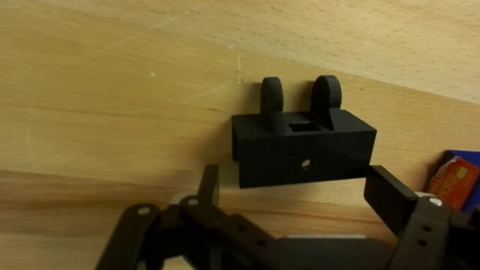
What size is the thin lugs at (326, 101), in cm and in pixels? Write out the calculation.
True size ≈ 2.3 cm
Opposite edges: (325, 117), (328, 75)
Size in pixels = √((328 - 325)² + (117 - 75)²) = 42 px
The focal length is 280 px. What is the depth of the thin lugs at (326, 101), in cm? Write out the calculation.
Depth = focal length · true size / size in pixels = 280 · 2.3 / 42 = 15.3 cm
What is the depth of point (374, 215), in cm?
22.6
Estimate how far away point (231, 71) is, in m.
0.157
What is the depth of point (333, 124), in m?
0.148
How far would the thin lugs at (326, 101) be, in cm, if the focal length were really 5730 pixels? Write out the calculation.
Depth = focal length · true size / size in pixels = 5730 · 2.3 / 42 = 313.8 cm
